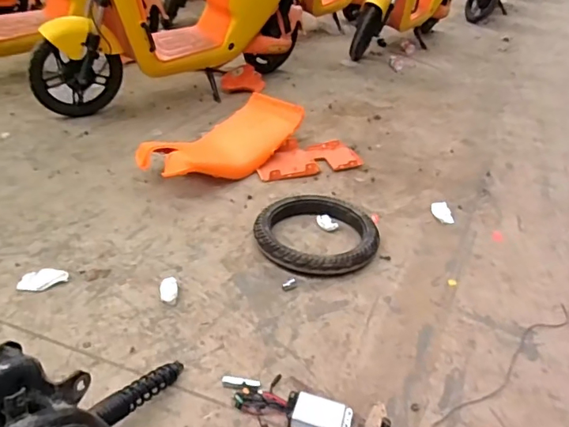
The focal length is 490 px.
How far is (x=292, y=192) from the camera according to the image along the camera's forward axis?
5.566 ft

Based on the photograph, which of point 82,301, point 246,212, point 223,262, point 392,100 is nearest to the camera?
point 82,301

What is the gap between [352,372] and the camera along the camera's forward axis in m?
1.090

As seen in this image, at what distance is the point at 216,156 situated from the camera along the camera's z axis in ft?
5.590

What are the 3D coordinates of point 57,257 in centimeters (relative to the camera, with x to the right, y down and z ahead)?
(-61.7, 11.9, 133.3)

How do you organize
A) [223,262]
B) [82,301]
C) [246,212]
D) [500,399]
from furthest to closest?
1. [246,212]
2. [223,262]
3. [82,301]
4. [500,399]

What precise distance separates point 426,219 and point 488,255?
0.228 metres

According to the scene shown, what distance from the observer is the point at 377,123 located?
7.416 feet

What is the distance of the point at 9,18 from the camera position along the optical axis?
240.1 centimetres

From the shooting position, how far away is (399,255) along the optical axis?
144.7 centimetres

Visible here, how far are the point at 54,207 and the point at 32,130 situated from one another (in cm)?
61.7

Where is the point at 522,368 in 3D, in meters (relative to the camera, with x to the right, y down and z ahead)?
(0.546, 0.354, 1.125)

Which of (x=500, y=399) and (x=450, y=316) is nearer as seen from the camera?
(x=500, y=399)

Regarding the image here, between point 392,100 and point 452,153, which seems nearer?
point 452,153

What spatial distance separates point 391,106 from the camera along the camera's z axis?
247.2 centimetres

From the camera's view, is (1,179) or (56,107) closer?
(1,179)

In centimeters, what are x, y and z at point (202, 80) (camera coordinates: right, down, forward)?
(-41.7, -67.8, 249.9)

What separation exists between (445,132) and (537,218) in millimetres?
689

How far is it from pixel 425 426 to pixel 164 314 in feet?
2.093

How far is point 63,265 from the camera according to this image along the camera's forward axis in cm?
130.7

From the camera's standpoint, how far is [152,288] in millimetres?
1262

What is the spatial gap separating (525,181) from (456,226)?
1.694 ft

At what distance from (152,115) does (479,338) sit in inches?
63.72
